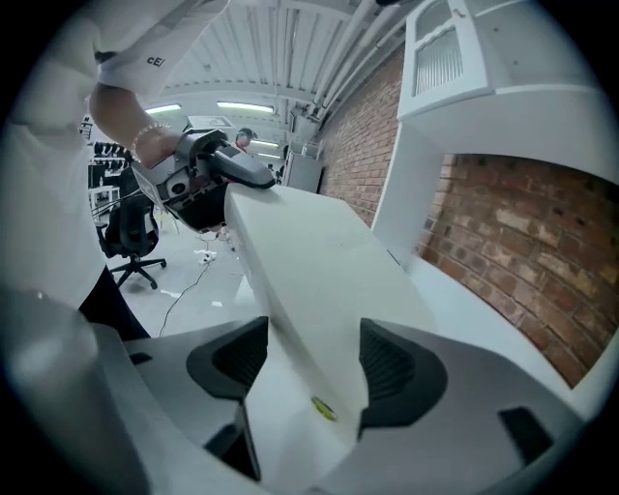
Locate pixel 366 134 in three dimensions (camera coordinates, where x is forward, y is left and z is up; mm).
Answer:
(1099, -499, 1022)

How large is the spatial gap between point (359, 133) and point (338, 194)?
0.684m

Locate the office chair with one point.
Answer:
(132,238)

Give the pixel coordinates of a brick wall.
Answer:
(532, 252)

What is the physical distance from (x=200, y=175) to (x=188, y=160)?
0.031 m

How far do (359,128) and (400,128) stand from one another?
1.259m

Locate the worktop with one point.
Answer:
(485, 318)

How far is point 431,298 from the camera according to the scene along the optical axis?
0.397m

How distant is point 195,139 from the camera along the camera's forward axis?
0.115m

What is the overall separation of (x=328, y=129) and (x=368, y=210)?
2525 mm

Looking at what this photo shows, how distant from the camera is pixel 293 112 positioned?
8.647 feet

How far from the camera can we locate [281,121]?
11.573ft

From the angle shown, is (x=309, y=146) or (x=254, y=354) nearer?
(x=254, y=354)

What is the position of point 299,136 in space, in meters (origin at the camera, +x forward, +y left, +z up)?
(3.833, 0.362, 3.349)

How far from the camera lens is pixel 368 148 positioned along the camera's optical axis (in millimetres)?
1048

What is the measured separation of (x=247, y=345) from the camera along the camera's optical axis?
65 mm

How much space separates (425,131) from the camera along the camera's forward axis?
32.6 centimetres

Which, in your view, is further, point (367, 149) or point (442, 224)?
point (367, 149)

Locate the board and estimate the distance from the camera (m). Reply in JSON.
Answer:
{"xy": [319, 281], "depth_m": 0.101}

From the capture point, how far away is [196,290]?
1153 millimetres
